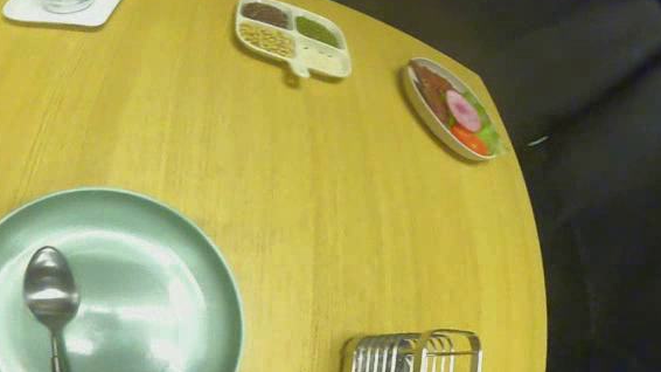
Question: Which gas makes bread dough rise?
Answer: Carbon dioxide

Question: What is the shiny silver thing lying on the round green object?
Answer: It is a metal spoon.

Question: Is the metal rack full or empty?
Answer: Empty

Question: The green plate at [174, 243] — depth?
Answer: about 25.4 centimetres

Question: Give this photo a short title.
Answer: Tableware and food on a wooden table

